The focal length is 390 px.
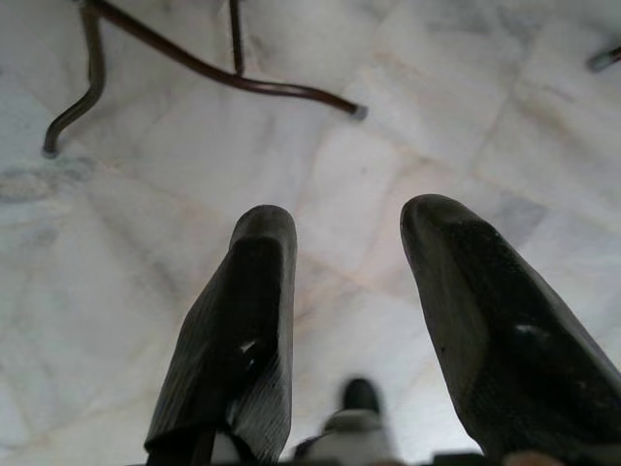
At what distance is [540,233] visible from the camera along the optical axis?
666 millimetres

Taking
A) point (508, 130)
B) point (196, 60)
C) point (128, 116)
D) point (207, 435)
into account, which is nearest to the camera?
point (207, 435)

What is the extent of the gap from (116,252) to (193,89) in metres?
0.377

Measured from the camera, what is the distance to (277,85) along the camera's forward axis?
660mm

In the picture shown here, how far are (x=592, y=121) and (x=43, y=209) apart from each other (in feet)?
3.651

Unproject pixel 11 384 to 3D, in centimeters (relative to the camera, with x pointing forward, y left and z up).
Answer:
(73.7, 56.9, -29.0)

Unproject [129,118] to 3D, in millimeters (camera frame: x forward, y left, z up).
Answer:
(843, 396, 242)

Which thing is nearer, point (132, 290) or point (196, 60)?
point (196, 60)

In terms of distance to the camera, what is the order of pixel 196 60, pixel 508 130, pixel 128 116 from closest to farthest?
pixel 196 60, pixel 508 130, pixel 128 116

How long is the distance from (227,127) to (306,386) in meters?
0.526

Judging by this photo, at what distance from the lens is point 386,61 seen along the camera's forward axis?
799 millimetres

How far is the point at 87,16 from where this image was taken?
51.4 centimetres

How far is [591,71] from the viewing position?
0.778 meters

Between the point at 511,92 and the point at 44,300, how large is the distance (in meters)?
1.013

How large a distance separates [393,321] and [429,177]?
0.266 metres

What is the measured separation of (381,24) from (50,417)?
0.997 m

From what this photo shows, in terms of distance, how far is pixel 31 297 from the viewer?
0.785 m

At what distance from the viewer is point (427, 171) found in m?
0.715

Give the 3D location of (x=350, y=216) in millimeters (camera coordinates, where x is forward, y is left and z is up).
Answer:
(711, -69, 25)

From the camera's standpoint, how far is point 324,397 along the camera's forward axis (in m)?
0.650

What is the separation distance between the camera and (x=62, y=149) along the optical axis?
2.759 feet

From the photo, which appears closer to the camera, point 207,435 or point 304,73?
point 207,435

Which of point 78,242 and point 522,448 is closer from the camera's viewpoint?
point 522,448
